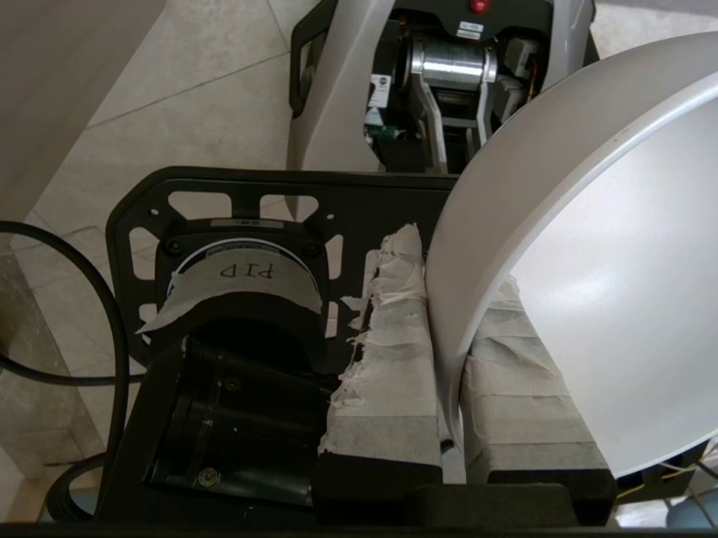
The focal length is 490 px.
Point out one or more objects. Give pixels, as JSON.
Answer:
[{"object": "dish", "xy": [664, 285]}]

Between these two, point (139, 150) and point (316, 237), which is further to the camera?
point (139, 150)

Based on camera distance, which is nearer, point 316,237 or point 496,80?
point 316,237

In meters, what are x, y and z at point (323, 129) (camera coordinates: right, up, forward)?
(-0.062, 0.242, 0.856)

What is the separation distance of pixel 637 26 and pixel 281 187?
1093 mm

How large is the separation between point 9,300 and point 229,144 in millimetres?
729

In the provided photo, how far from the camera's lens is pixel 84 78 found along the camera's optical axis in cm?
51.6

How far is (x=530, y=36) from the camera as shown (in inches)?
33.61

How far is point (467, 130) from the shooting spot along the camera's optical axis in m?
0.846

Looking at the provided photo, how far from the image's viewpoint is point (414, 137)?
975mm

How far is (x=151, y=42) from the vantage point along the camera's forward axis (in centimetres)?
95.5

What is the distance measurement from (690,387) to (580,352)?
5.2cm

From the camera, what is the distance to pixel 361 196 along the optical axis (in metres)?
0.296

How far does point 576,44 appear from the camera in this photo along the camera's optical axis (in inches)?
31.68

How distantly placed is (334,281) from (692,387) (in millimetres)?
205

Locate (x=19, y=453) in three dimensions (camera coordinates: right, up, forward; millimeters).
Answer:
(-1136, -622, 1689)

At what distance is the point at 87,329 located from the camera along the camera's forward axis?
1388 millimetres

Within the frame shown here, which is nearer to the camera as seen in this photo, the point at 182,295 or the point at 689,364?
the point at 689,364
